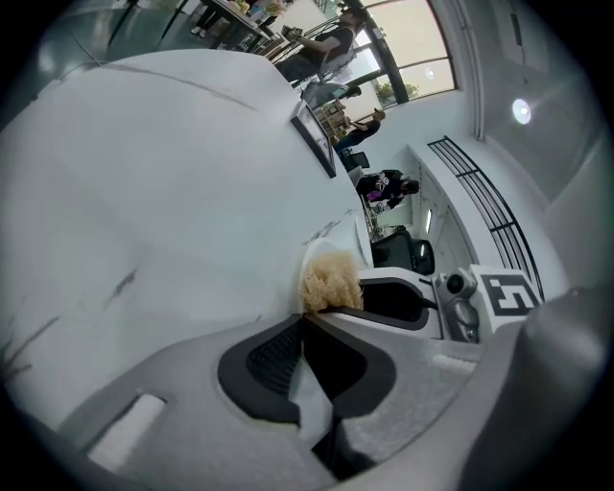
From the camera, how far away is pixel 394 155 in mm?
3505

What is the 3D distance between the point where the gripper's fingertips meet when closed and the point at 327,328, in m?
0.030

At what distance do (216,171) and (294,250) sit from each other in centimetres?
8.9

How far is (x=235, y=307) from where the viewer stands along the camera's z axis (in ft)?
0.242

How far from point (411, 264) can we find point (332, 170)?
108.1 centimetres

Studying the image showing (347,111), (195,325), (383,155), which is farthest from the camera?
(383,155)

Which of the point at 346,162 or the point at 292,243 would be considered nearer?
the point at 292,243

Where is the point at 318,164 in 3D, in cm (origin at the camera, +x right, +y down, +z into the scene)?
(2.8, -15.7, 26.4)

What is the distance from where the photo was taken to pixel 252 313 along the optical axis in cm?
8.2

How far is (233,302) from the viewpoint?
0.242 feet

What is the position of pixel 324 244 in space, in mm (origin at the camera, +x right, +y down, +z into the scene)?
(26, 0, 180)

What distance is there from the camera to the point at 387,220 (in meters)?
4.709

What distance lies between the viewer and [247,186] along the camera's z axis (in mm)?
102

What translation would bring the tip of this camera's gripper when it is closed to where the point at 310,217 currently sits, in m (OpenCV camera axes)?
(0.000, -0.086, 0.066)

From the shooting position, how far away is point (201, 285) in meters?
0.062

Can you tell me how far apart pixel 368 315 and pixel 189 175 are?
0.508ft

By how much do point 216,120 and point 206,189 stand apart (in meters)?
0.069

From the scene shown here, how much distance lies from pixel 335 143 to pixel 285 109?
3.110m

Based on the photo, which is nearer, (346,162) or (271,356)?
(271,356)

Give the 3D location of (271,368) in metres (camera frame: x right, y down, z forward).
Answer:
(-0.018, 0.070, 0.065)

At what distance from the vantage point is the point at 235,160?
0.317ft

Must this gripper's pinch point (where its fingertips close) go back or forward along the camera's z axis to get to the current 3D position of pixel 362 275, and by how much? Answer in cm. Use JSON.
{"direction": "forward", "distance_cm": 3.2}

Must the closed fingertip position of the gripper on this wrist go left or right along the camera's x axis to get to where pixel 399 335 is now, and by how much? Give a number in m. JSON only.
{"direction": "right", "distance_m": 0.062}

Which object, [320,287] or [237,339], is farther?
[320,287]

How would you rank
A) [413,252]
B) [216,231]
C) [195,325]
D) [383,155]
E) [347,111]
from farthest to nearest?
[383,155], [347,111], [413,252], [216,231], [195,325]

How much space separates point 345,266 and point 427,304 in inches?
3.77

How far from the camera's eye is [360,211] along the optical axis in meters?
0.573
